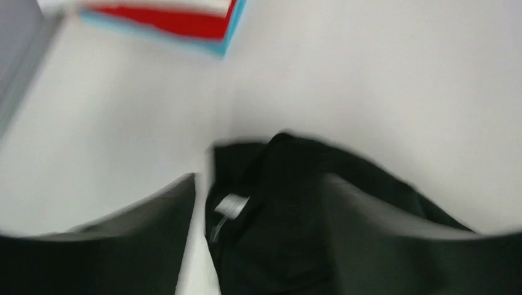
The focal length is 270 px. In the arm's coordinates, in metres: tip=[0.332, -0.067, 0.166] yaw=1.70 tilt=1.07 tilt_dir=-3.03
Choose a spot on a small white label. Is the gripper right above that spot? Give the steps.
Small white label: pixel (232, 204)
Where the gripper would land: (256, 190)
Error right in the image ≈ -0.023 m
Error up in the image ≈ -0.014 m
Image right, in the arm's axes = (cos(yaw), sin(yaw)) = (cos(1.70), sin(1.70)) = (-0.129, 0.992)
Image up, in the arm's axes = (-sin(yaw), cos(yaw)) = (-0.992, -0.129)
Move = error right × image right + error up × image up = -0.023 × (-0.129, 0.992) + (-0.014) × (-0.992, -0.129) = (0.017, -0.021) m
New position = tip + move = (0.332, -0.067) + (0.017, -0.021) = (0.349, -0.088) m
Length of the move = √(0.017² + (-0.021)²) = 0.027 m
Lined up (within 0.02 m)? 0.027 ≥ 0.02, so no
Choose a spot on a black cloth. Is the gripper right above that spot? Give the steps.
Black cloth: pixel (271, 247)
Where the gripper would land: (256, 190)
Error right in the image ≈ 0.014 m
Error up in the image ≈ -0.055 m
Image right, in the arm's axes = (cos(yaw), sin(yaw)) = (cos(1.70), sin(1.70)) = (-0.129, 0.992)
Image up, in the arm's axes = (-sin(yaw), cos(yaw)) = (-0.992, -0.129)
Move = error right × image right + error up × image up = 0.014 × (-0.129, 0.992) + (-0.055) × (-0.992, -0.129) = (0.053, 0.021) m
New position = tip + move = (0.332, -0.067) + (0.053, 0.021) = (0.385, -0.046) m
Length of the move = √(0.053² + 0.021²) = 0.057 m
Lined up (within 0.02 m)? 0.057 ≥ 0.02, so no
